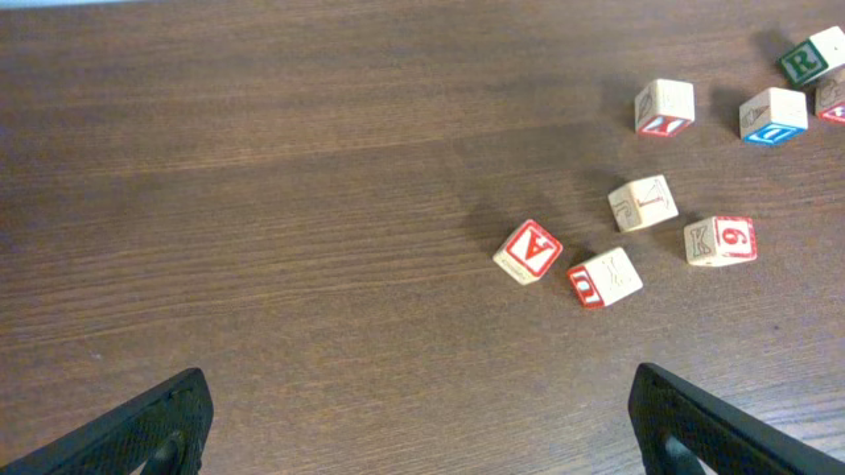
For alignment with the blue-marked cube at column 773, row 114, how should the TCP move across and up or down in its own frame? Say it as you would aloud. right by twenty-seven centimetres, then up by two centimetres
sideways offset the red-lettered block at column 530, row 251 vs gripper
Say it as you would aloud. right by seven centimetres
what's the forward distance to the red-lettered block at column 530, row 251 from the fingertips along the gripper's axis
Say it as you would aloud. eighteen centimetres
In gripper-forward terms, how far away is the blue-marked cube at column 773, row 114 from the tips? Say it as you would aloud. twenty-six centimetres
